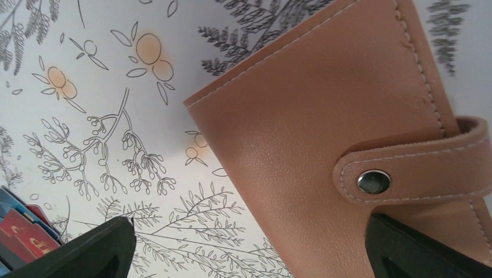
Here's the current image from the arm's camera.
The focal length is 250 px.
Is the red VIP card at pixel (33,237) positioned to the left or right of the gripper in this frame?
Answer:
Left
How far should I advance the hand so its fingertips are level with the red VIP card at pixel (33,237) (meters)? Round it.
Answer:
0.06 meters
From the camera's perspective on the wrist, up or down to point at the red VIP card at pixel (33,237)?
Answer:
Down
